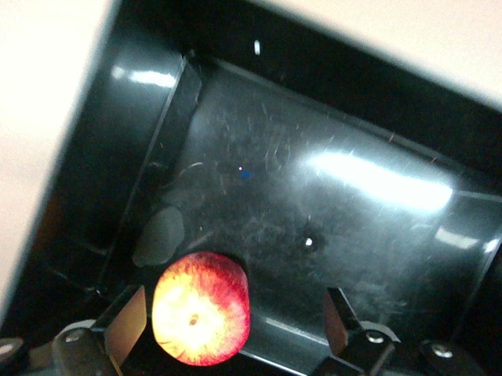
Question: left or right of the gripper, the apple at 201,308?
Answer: left

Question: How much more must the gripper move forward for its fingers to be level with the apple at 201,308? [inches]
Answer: 0.8

